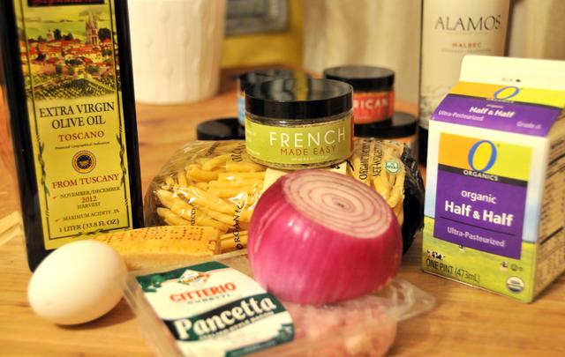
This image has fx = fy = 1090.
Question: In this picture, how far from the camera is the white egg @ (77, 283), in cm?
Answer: 61.8 centimetres

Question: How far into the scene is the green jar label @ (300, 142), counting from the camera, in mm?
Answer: 694 millimetres

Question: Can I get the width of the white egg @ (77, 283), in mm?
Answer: 45 millimetres

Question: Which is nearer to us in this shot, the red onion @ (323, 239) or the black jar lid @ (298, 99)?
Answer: the red onion

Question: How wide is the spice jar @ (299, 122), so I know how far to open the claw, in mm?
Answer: 68 millimetres

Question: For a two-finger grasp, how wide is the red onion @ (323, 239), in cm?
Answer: 8.6 centimetres

